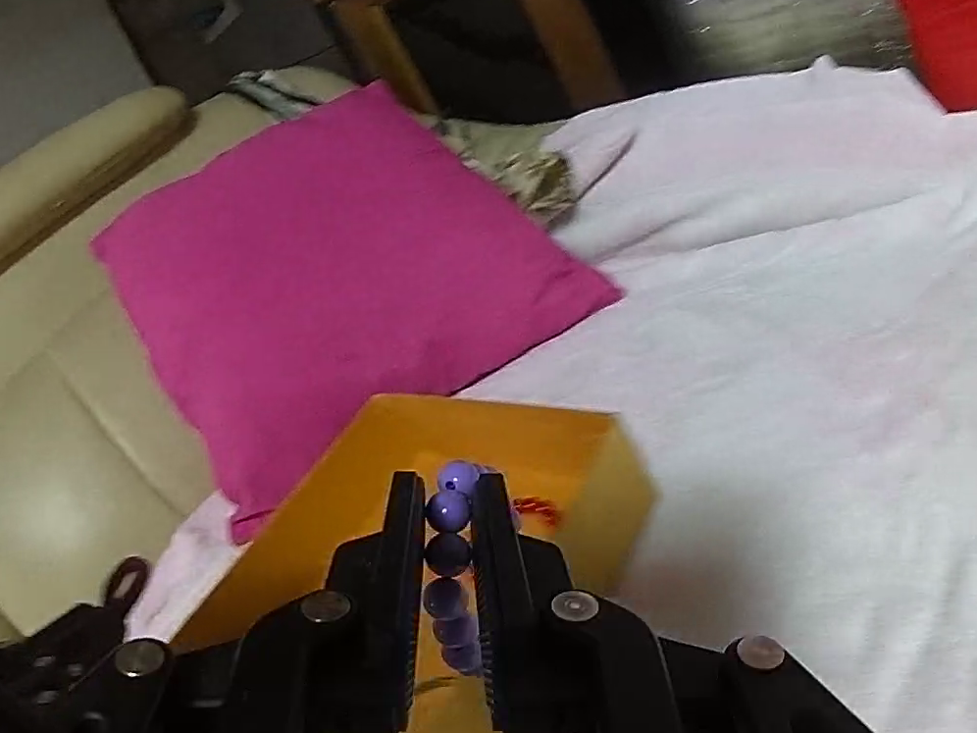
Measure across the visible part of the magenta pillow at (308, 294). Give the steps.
Physical span: about 35.3 cm
Edge pixels: (165, 388), (485, 180)
Apparent span = sqrt((485 - 165)^2 + (388 - 180)^2) = 382 px
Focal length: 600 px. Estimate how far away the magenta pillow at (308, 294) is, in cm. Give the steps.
Depth = focal length * physical span / apparent span = 600 * 35.3 / 382 = 55.4 cm
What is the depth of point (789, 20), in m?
0.76
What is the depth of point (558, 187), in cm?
59.4
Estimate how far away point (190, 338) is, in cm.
48.7
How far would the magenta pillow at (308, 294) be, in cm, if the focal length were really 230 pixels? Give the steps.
Depth = focal length * physical span / apparent span = 230 * 35.3 / 382 = 21.3 cm
